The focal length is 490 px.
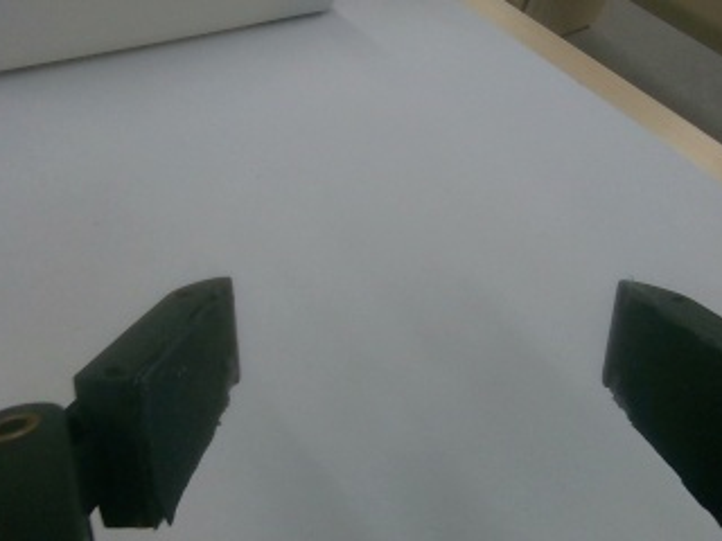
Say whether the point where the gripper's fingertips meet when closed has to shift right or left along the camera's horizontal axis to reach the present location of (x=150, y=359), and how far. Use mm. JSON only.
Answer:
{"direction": "left", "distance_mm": 42}

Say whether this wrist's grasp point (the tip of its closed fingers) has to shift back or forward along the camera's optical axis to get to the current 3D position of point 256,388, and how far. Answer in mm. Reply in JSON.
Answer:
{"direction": "forward", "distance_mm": 82}

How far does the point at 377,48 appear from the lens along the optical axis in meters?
0.356

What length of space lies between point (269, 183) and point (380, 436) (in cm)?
14.2

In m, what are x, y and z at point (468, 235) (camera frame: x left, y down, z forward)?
(-0.057, -0.019, 0.260)

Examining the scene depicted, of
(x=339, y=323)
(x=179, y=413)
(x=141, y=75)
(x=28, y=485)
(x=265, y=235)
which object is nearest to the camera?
(x=28, y=485)

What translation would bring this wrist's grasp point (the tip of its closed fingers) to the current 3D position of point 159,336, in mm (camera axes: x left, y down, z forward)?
(43, 3, -38)

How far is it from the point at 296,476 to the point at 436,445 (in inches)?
2.15

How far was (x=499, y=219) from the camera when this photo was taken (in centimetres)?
27.0

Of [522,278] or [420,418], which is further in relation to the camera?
[522,278]

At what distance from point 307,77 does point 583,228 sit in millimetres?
196

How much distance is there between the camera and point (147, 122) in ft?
0.893

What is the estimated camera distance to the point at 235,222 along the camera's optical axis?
242mm

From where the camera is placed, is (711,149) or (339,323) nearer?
(339,323)

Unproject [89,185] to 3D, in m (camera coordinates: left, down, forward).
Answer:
(0.131, -0.041, 0.240)

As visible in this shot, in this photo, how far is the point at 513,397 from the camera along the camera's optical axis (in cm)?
20.7

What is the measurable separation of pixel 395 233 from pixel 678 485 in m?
0.164

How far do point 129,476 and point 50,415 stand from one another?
0.013 meters

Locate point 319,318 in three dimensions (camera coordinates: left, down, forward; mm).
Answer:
(18, 21, 217)

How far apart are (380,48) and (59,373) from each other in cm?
29.2

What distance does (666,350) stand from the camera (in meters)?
0.080

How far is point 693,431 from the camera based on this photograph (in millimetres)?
75

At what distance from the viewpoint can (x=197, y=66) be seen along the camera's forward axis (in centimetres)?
30.9

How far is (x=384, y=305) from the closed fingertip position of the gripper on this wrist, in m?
0.114

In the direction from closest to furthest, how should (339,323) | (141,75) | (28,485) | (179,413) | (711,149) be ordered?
1. (28,485)
2. (179,413)
3. (339,323)
4. (141,75)
5. (711,149)

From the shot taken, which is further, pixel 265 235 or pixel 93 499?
pixel 265 235

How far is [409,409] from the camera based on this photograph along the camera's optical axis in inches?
7.79
